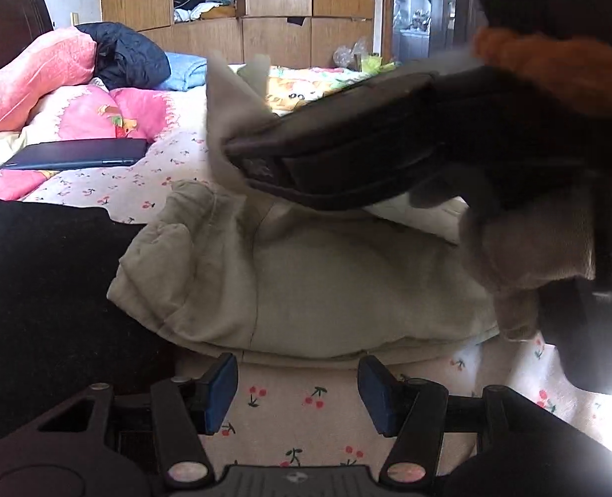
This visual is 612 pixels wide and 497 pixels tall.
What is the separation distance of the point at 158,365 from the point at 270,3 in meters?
2.262

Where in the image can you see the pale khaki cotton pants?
(317, 289)

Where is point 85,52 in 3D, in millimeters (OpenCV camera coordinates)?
(-495, -461, 651)

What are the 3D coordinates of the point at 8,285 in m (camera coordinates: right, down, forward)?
(-0.176, 0.018, 0.166)

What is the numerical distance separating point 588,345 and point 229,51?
232.1 centimetres

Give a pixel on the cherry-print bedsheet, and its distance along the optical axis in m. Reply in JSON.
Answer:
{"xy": [294, 407], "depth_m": 0.184}

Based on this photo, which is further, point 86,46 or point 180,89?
point 180,89

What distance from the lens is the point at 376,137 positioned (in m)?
0.074

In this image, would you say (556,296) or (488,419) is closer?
(488,419)

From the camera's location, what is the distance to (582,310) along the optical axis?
0.088 metres

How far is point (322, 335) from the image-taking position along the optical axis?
191 millimetres

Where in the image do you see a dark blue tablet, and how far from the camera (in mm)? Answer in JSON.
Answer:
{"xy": [78, 153], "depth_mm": 490}

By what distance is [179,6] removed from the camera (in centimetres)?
187.3

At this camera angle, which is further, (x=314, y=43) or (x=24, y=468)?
(x=314, y=43)

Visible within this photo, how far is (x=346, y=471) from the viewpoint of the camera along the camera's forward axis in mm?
58

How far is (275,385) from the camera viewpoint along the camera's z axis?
0.194m

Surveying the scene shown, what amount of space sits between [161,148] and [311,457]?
0.445 m

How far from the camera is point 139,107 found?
647 millimetres

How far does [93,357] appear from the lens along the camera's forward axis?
0.525 feet

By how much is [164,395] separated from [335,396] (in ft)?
0.403
